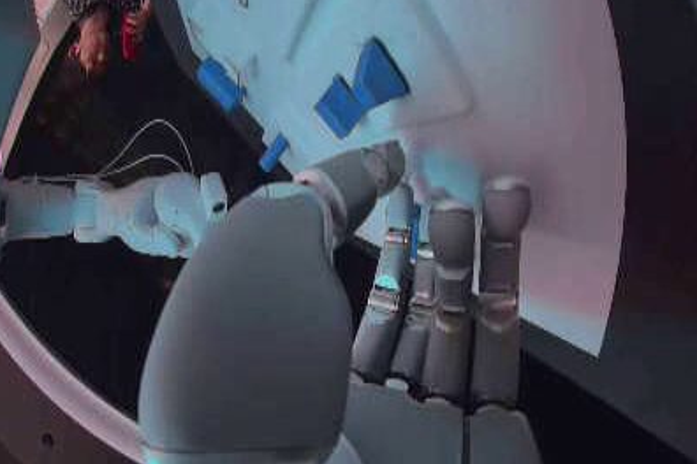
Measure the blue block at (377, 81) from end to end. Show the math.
Physical size ≈ 1.9 cm
Endpoints: (363, 51), (387, 100)
Apparent size = sqrt((387 - 363)^2 + (100 - 51)^2) = 55 px
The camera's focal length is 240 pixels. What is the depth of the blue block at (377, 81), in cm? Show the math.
Depth = focal length * physical size / apparent size = 240 * 1.9 / 55 = 8.3 cm
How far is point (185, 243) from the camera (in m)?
0.32
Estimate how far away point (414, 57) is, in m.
0.08
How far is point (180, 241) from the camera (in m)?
0.32
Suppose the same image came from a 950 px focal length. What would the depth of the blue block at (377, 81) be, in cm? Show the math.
Depth = focal length * physical size / apparent size = 950 * 1.9 / 55 = 32.8 cm
